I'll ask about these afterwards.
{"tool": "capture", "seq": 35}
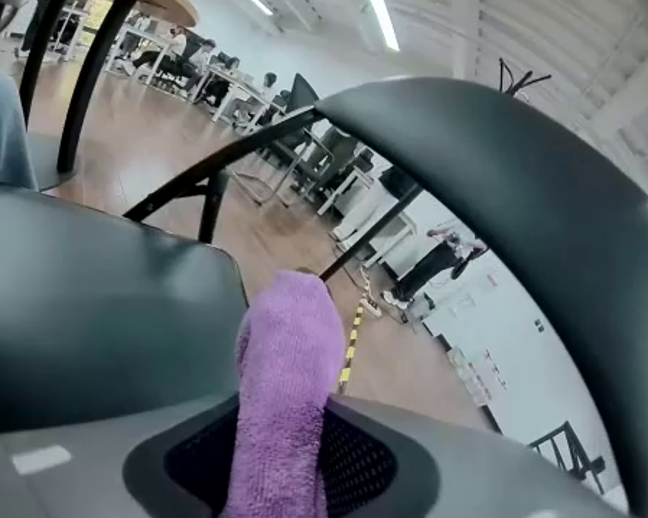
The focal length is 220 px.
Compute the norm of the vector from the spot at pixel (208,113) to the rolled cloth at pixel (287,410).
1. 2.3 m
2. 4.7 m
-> 2
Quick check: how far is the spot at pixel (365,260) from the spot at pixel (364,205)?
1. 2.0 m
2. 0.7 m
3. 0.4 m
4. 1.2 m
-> 2
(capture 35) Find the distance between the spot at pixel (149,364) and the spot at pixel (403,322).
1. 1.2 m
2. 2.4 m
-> 2
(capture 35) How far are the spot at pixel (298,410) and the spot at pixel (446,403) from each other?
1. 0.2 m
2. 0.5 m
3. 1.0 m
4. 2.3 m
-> 4
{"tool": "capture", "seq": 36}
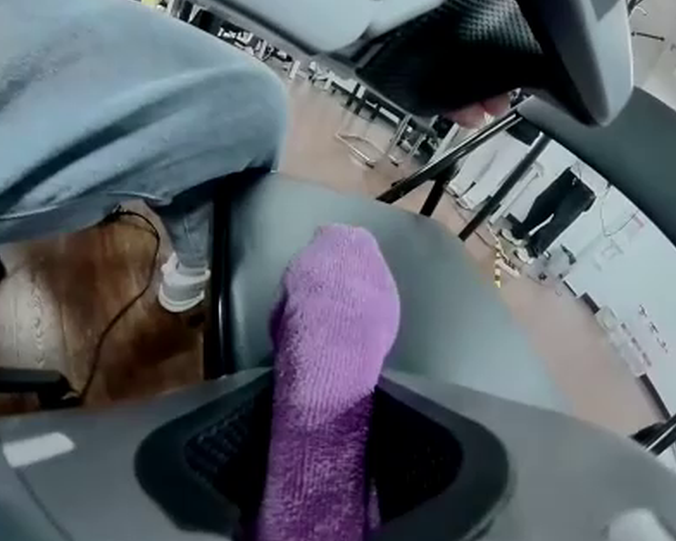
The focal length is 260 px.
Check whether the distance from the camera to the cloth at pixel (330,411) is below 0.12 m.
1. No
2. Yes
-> 2
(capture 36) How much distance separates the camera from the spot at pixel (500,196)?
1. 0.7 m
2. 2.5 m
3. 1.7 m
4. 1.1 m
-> 4
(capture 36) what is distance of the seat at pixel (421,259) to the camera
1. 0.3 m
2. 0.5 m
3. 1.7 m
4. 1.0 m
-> 1
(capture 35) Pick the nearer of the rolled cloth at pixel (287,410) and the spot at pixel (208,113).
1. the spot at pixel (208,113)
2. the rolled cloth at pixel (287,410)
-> 2
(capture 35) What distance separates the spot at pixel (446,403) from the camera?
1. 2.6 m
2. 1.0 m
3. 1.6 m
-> 3
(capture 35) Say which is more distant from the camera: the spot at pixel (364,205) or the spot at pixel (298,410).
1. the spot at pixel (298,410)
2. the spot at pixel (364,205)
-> 2
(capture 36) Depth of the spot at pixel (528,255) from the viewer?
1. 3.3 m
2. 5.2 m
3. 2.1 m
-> 3
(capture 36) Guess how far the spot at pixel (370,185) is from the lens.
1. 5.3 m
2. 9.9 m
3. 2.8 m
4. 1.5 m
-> 4
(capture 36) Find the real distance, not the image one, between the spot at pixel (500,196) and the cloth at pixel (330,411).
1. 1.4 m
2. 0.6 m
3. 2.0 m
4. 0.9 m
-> 1
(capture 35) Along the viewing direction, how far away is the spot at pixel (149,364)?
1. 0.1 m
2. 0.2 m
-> 1
